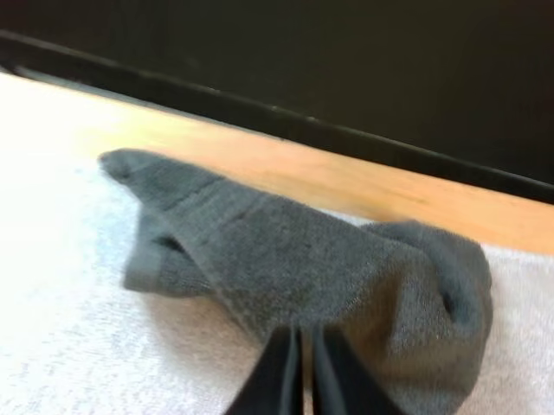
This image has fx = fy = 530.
Depth reading at the point at x=460, y=197 (cm)? Number only.
38.9
What is the distance between the point at x=138, y=367 and the crumpled towel seen at x=286, y=251, measured point to point (cm)? Number only.
10.6
Give me the depth of the point at x=138, y=367. In cm, please. Number only.
29.6
Find the distance between the crumpled towel seen at x=286, y=251 and the camera. In cm, please. Number only.
28.6
What is the direct line distance between the point at x=460, y=197 and the point at x=112, y=317 (cm)? Number only.
25.4
Checking: how far is the point at x=397, y=191 from the point at x=55, y=137 (cm)? Number only.
23.2
what depth is the point at x=529, y=292 at
In cm, please. Number only.
37.7
